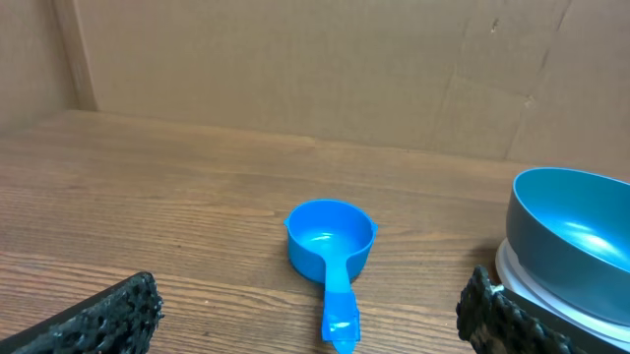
Lateral offset, tool tip to the small bright blue plastic scoop (centimetres)? 1.7 cm to the right
what's the forward distance to the small bright blue plastic scoop from the fingertips along the gripper's pointing direction
(Unit: centimetres) 22.9 cm
Is the round deep teal-blue bowl at <567, 222> less than 60 cm away from the gripper tips or not? True or false? true
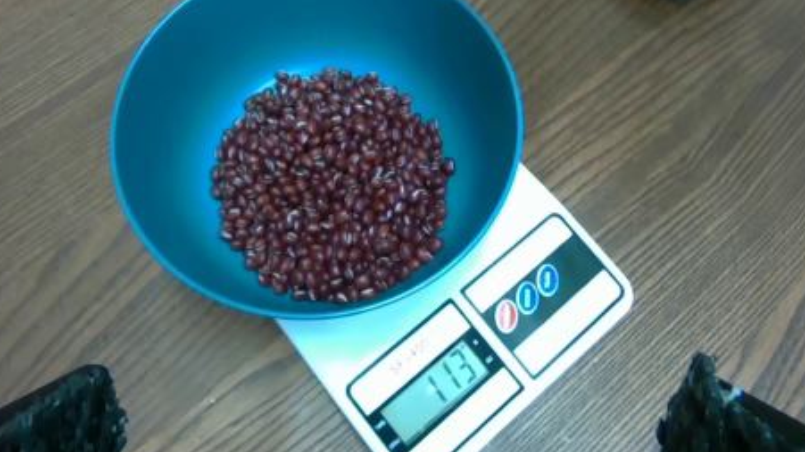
Lateral offset, tool tip to the teal bowl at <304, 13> (centimetres)? 4.9 cm to the left
what's the forward distance to the teal bowl from the fingertips along the gripper's pointing direction
(Unit: centimetres) 22.8 cm
Is the white scale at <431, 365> less than 28 cm away from the gripper tips or not? True or false? true
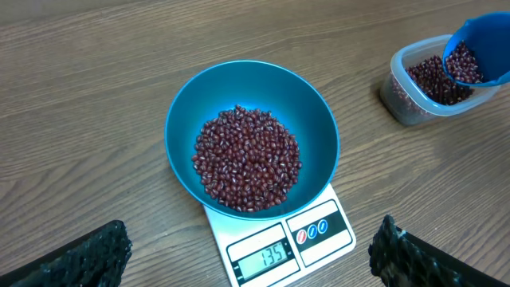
Lateral offset, tool tip to the small blue scoop (centimetres)? 28.9 cm to the right
what's the forward distance to the white scale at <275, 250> from the fingertips along the gripper's pointing direction
(Unit: centimetres) 13.2 cm
Is the teal bowl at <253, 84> less than 43 cm away from the gripper tips or not? True or false? true
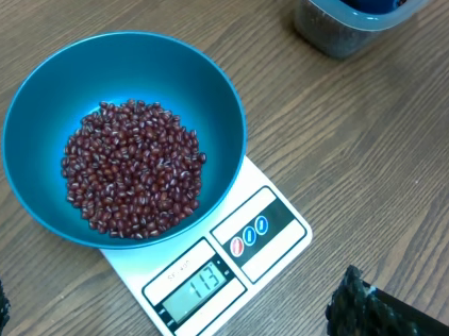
Lateral offset, tool tip to the teal bowl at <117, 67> (centimetres)? 4.7 cm to the left
what's the forward distance to the teal bowl from the fingertips along the gripper's pointing direction
(Unit: centimetres) 22.7 cm
Is the white scale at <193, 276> less than 10 cm away from the gripper tips or not? True or false? false
